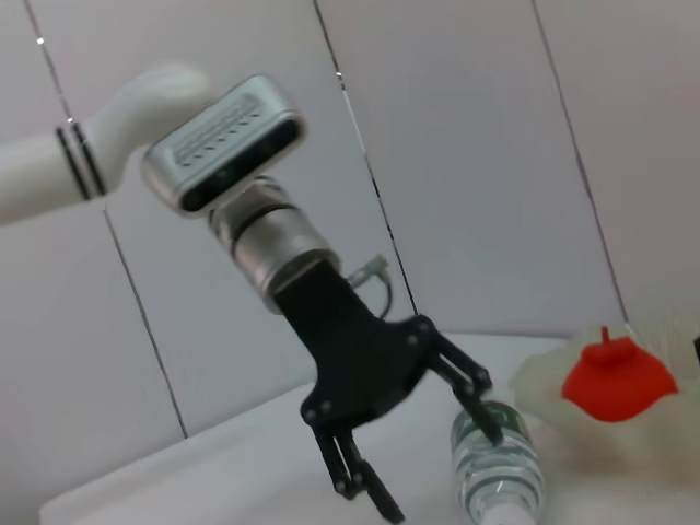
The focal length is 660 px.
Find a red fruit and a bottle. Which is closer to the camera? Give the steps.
Red fruit: at (616, 380), depth ≈ 50.0 cm
Bottle: at (499, 480), depth ≈ 41.4 cm
Depths: 41.4 < 50.0
Closer: bottle
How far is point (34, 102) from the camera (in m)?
0.857
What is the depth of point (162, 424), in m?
0.913
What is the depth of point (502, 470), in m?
0.417
